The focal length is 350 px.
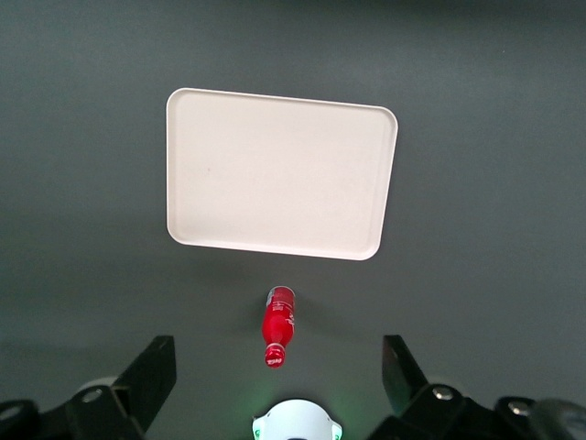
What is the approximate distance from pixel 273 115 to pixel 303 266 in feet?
0.89

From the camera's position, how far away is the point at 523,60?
22.16 inches

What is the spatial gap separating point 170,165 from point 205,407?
19.95 inches

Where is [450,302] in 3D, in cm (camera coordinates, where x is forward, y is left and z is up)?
(67.5, -29.6, -15.7)

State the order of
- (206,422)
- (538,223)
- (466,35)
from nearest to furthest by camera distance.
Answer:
(466,35)
(538,223)
(206,422)

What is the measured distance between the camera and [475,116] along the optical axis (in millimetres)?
585

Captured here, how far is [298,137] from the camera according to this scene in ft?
1.95

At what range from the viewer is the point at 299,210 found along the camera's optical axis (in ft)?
2.06

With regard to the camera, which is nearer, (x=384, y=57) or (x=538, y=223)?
(x=384, y=57)

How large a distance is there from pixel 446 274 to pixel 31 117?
777 millimetres

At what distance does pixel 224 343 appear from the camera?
2.289ft

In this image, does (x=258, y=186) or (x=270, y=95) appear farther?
(x=258, y=186)

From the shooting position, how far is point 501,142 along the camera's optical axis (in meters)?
0.60

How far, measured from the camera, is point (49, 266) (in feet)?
2.15

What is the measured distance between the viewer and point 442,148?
0.60 m

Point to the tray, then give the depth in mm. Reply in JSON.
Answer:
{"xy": [281, 173], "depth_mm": 609}

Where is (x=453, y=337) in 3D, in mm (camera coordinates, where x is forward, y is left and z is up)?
(696, -311, -233)

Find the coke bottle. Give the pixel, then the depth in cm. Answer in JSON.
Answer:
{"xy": [276, 324], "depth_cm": 55.0}

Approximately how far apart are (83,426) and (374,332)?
0.66 meters
